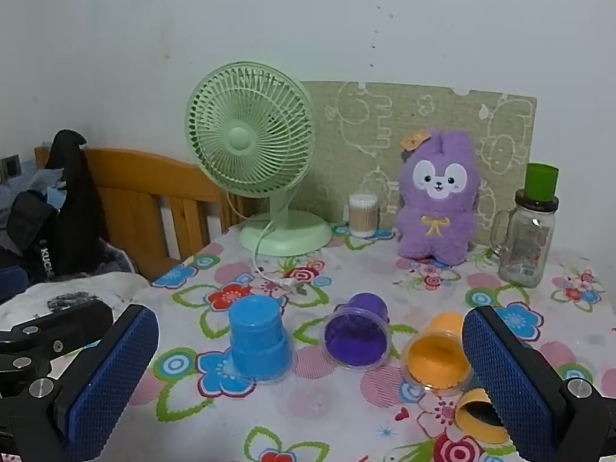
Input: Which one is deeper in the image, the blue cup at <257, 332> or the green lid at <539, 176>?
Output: the green lid
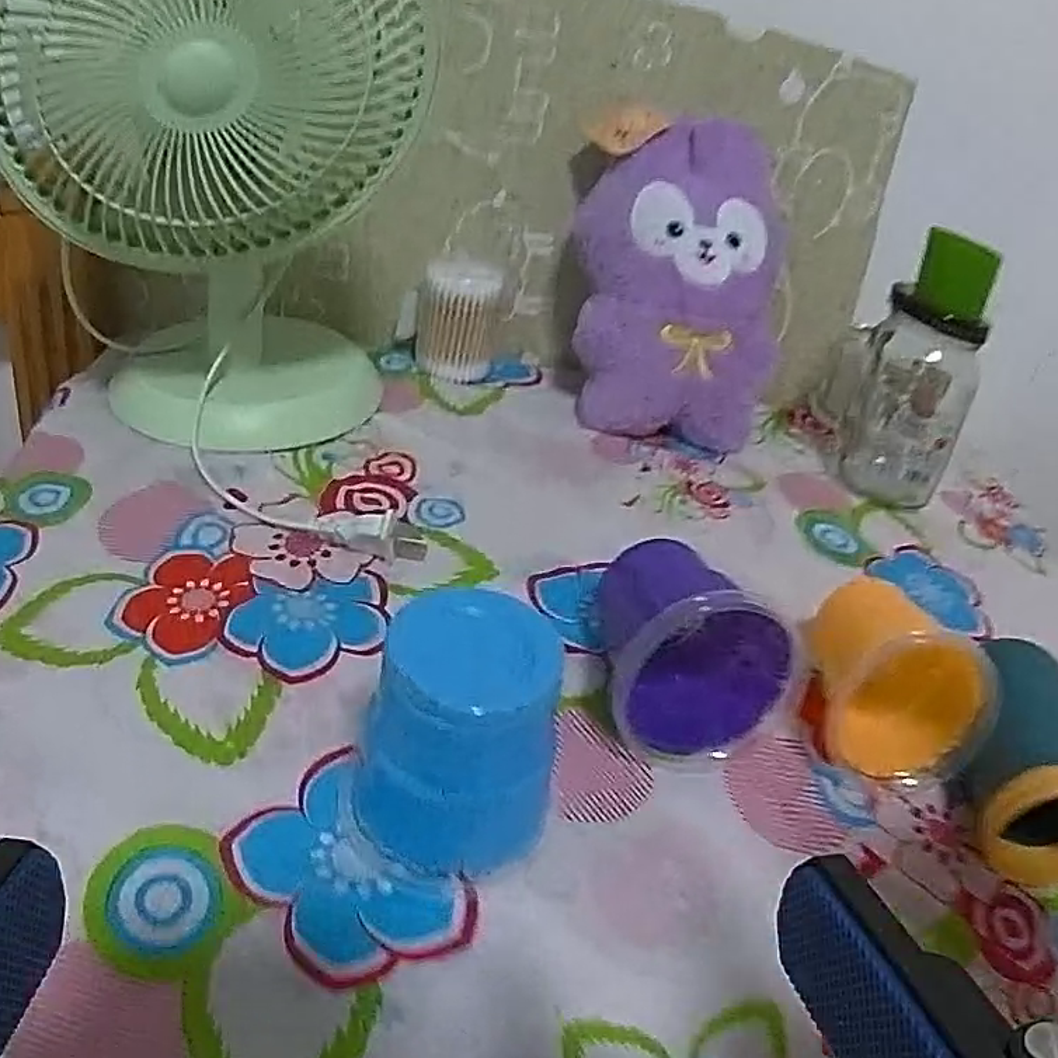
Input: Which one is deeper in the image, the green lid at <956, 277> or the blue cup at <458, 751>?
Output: the green lid
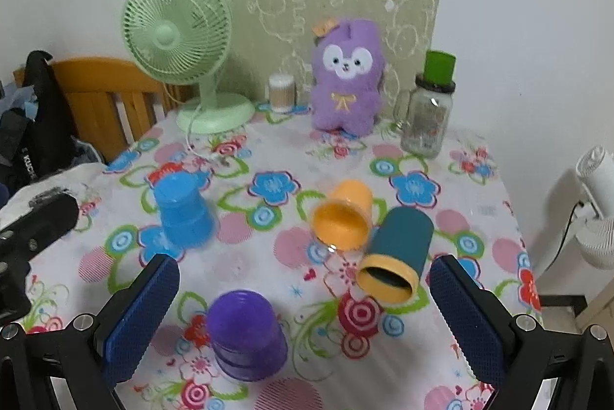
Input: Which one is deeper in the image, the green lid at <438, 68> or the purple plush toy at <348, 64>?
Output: the purple plush toy
